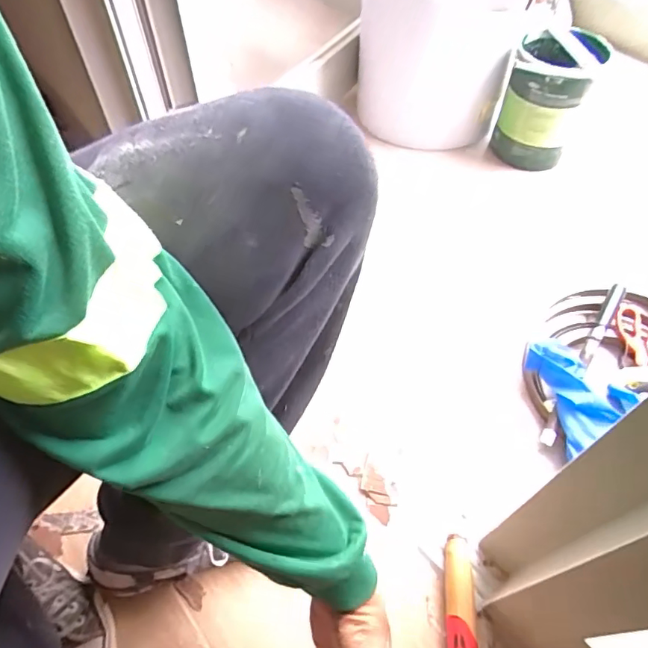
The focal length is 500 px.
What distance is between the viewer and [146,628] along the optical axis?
53.4cm

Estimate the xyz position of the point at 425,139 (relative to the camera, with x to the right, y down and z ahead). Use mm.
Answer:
(259, -471, 1273)

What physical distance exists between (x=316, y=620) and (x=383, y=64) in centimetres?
109.2

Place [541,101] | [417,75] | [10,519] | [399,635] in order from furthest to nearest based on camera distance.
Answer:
[417,75]
[541,101]
[399,635]
[10,519]

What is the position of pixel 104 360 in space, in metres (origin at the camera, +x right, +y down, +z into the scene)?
(-0.101, 0.017, 0.229)

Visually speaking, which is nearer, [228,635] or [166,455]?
[166,455]

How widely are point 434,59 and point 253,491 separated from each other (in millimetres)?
967

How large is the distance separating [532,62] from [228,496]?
871mm

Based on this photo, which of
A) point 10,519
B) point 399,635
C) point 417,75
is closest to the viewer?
point 10,519

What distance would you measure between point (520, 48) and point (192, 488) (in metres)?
0.964

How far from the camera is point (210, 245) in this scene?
302mm

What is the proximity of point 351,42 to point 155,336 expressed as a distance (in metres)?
1.069

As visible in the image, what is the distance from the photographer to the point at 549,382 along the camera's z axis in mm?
705

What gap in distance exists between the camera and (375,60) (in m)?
1.126

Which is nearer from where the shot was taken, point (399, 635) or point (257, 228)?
point (257, 228)

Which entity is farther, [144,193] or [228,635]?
[228,635]

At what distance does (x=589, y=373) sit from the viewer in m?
0.719

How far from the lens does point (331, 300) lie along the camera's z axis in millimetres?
363

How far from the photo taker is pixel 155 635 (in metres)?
0.531

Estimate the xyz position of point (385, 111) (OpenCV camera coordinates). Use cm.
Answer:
(15.7, -54.3, 127.3)

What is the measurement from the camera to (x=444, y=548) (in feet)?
1.839

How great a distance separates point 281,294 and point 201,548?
328mm

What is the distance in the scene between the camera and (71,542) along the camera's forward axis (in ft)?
1.953
